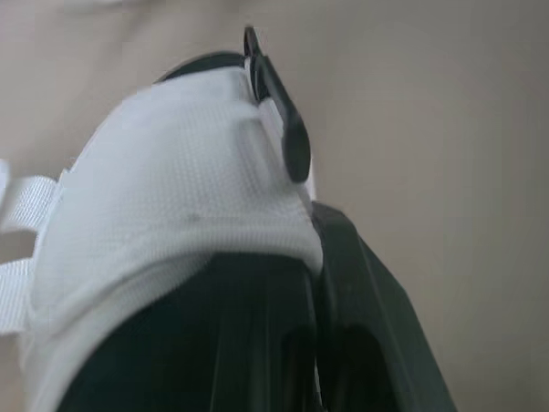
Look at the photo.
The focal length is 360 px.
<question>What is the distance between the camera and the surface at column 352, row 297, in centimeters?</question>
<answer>It's roughly 5.9cm from the lens.</answer>
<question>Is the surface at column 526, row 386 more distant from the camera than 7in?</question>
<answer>No</answer>
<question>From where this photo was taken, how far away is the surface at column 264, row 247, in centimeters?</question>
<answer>Its depth is about 6.3cm.</answer>
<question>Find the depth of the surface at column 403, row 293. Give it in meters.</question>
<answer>0.063m or so.</answer>
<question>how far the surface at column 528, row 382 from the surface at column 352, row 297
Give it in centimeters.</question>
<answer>6.2cm or so.</answer>
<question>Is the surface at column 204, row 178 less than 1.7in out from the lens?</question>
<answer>No</answer>
